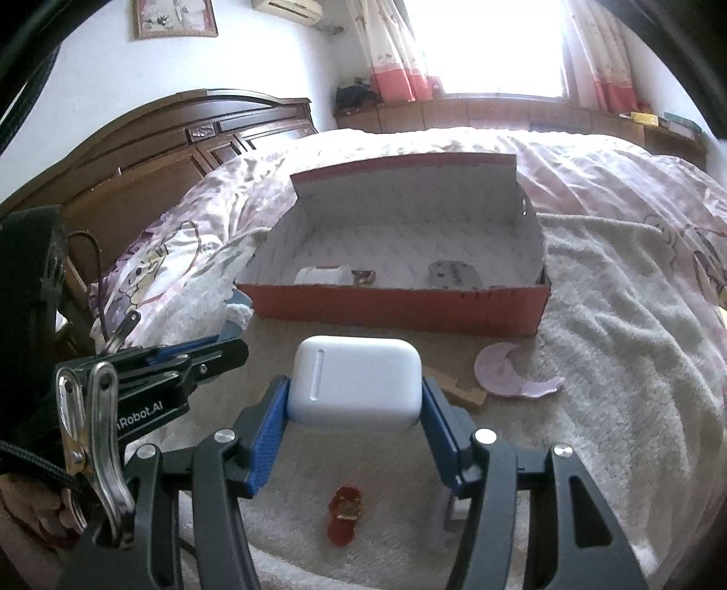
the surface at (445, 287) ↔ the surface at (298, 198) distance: 24 centimetres
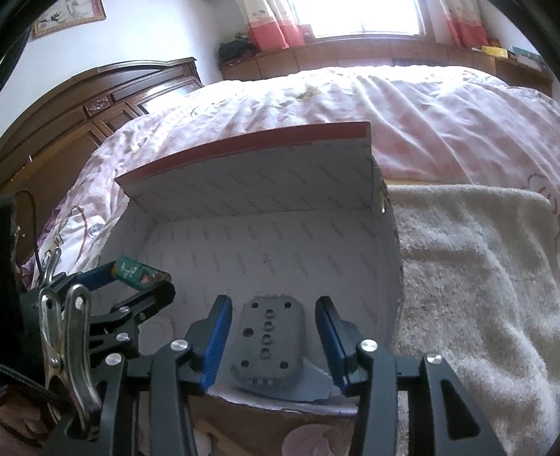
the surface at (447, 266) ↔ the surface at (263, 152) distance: 17 centimetres
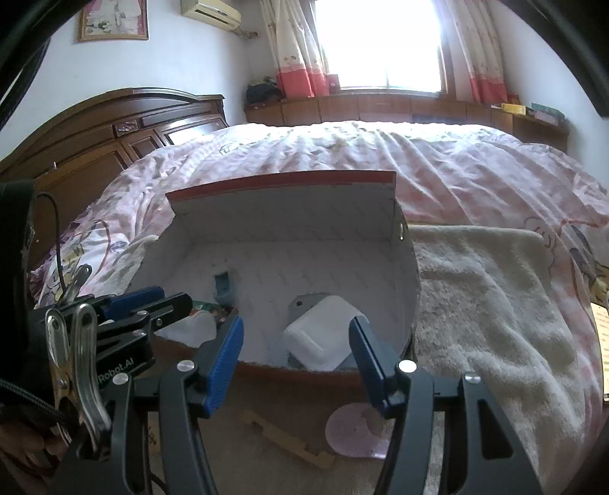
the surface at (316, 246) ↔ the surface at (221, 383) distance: 21 centimetres
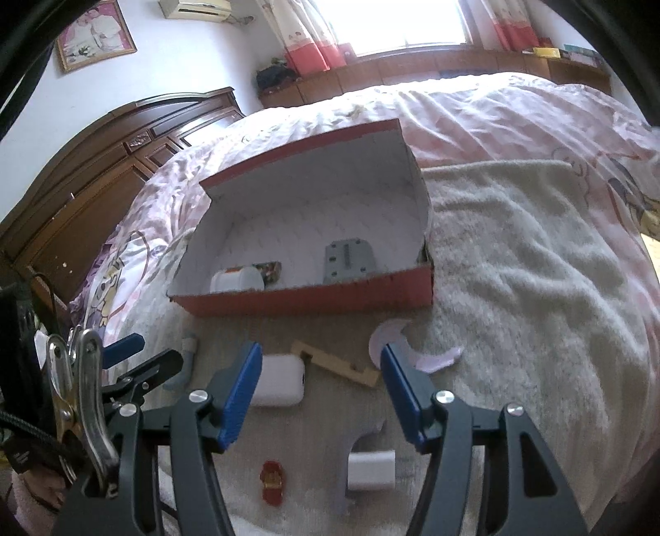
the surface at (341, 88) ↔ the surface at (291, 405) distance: 245 centimetres
